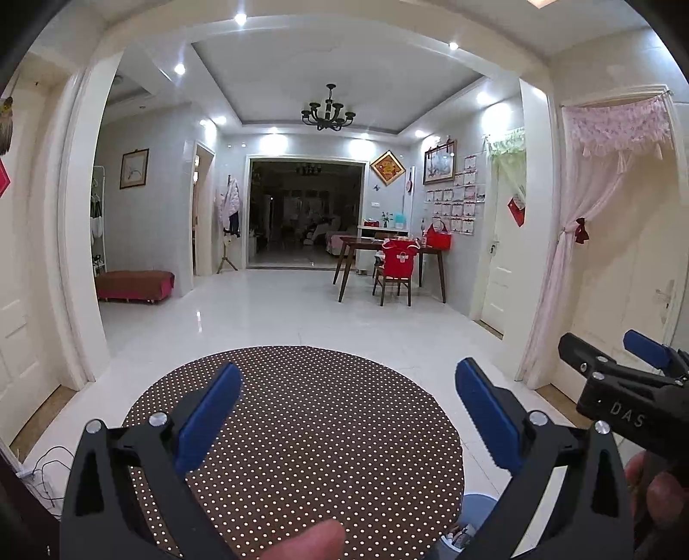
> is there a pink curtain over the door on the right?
yes, a pink curtain hangs over it.
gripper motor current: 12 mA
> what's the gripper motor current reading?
12 mA
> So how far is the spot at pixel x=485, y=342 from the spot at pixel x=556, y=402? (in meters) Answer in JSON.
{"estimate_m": 1.04}
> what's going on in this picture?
a gripper is held over a round table with a dotted brown cover, in a bright tiled room with doors, a desk and a chandelier.
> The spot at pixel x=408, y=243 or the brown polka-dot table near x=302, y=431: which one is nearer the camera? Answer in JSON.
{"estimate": "brown polka-dot table near x=302, y=431"}
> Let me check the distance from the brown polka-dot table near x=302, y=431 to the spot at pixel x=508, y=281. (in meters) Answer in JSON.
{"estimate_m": 2.66}
